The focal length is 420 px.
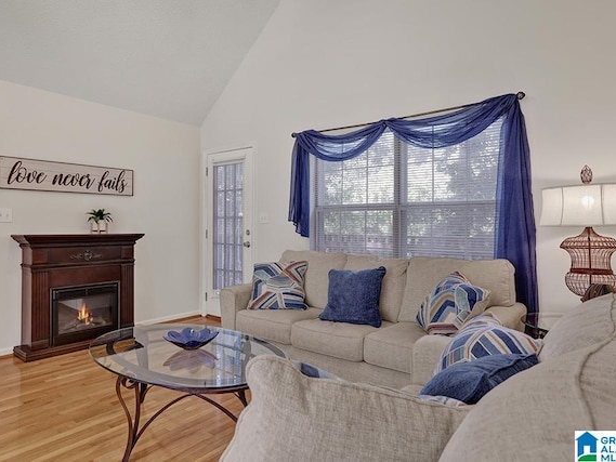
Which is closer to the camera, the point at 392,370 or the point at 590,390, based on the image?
the point at 590,390

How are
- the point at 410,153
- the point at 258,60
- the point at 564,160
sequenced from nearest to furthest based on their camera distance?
the point at 564,160, the point at 410,153, the point at 258,60

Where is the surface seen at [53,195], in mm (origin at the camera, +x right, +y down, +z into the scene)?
(-2480, -348, 4068)

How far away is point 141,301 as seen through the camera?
4.80 metres

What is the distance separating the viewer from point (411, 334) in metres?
2.65

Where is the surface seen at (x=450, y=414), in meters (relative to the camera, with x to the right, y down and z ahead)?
(0.22, 0.28, 0.63)

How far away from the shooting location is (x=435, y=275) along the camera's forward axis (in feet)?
9.83

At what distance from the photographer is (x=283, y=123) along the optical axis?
4.51m

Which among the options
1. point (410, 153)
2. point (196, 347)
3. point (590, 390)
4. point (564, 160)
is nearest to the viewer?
point (590, 390)

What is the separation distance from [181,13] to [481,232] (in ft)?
11.2

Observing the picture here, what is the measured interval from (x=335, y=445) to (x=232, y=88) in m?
4.97

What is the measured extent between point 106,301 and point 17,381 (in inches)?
47.5

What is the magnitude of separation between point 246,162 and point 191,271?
1.59 meters

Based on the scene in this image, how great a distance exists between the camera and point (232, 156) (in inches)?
198

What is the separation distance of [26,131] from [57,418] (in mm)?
2697

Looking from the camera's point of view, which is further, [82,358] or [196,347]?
[82,358]

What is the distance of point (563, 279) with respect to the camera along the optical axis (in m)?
2.92

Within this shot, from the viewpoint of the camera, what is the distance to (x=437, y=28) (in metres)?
3.45

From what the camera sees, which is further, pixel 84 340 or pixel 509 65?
pixel 84 340

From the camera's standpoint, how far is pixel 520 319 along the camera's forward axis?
264 centimetres

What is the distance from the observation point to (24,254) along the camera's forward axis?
150 inches

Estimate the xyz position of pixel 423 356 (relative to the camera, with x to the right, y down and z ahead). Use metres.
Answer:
(0.57, 0.62, 2.05)

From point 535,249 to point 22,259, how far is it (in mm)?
4375
